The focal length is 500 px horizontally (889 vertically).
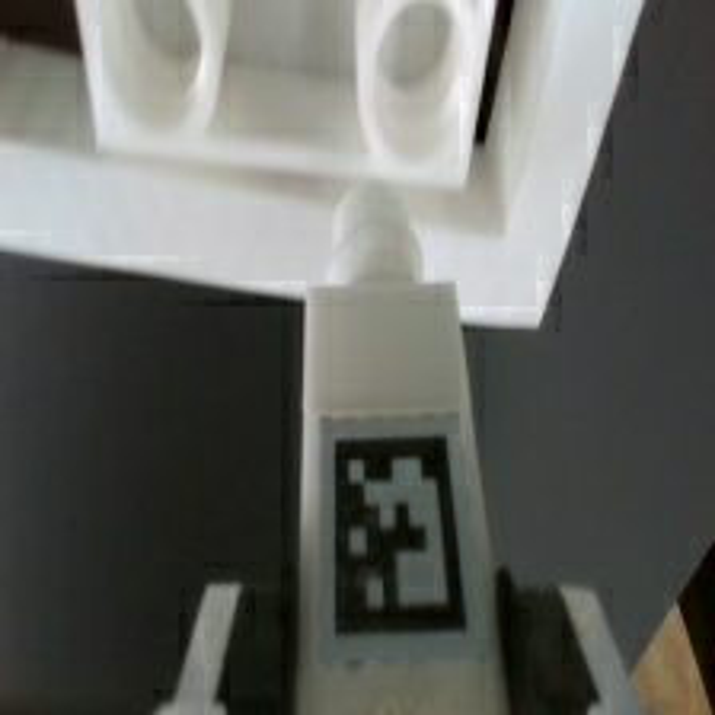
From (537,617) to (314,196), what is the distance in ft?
0.314

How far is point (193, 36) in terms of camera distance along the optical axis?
150mm

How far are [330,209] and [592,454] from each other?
0.158 m

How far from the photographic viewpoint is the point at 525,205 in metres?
0.148

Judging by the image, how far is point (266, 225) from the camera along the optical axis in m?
0.147

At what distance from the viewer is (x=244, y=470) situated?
23.0 cm

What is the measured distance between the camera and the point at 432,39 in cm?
14.7

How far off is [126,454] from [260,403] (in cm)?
6.1

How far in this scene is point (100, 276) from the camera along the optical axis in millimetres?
184

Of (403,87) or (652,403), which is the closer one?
(403,87)

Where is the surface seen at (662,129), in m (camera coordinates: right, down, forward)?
(0.104, -0.043, 0.175)

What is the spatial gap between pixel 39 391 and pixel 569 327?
0.707ft

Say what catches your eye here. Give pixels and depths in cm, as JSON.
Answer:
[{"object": "panel", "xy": [288, 129], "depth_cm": 14.3}]

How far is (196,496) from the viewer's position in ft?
0.769

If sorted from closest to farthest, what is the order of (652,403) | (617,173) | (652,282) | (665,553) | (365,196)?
1. (365,196)
2. (617,173)
3. (652,282)
4. (652,403)
5. (665,553)

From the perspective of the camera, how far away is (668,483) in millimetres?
252

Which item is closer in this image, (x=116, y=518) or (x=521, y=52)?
(x=521, y=52)

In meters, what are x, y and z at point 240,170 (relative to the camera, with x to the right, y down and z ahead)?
(-0.035, -0.029, 0.144)
